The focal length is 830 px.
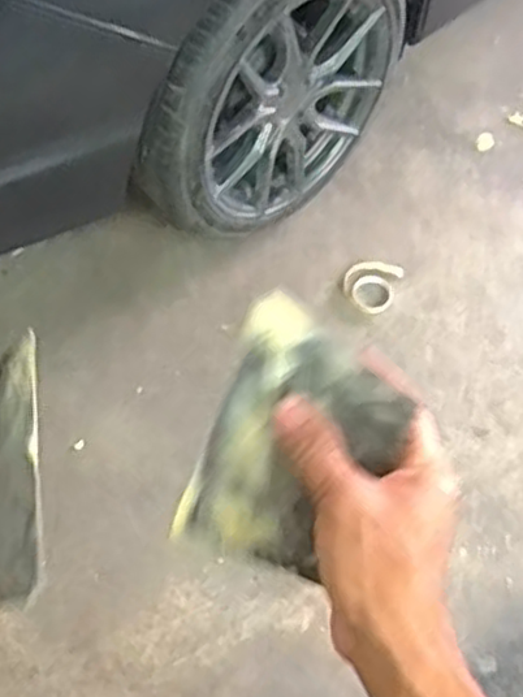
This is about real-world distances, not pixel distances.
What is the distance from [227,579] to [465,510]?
0.462 metres

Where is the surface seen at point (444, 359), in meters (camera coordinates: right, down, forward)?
(0.363, 0.026, 1.633)

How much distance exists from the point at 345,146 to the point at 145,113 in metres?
0.564

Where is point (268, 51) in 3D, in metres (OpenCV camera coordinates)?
(0.015, -0.494, 1.467)

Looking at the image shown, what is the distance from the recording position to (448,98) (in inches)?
78.68

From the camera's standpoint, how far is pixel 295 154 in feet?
5.544

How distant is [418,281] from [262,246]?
12.93 inches

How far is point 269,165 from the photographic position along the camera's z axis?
1646 millimetres

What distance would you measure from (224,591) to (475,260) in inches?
34.13

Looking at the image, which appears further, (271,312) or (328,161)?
(328,161)

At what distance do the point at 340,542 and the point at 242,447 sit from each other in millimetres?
89

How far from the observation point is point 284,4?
1368mm

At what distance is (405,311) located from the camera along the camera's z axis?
5.514ft

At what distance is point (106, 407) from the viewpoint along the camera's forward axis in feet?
5.115

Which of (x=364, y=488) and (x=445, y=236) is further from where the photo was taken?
(x=445, y=236)

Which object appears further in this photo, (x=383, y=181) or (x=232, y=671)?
(x=383, y=181)

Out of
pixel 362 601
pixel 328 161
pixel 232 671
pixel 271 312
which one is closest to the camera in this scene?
pixel 362 601

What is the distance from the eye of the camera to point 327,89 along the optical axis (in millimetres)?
1634

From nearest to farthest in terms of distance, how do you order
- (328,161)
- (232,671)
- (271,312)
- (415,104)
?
1. (271,312)
2. (232,671)
3. (328,161)
4. (415,104)

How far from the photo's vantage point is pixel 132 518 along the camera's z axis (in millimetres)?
1474

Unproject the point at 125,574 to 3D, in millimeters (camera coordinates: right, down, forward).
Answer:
(-237, 398, 1426)

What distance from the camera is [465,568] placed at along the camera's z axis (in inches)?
55.74

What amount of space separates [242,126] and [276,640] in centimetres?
90.7
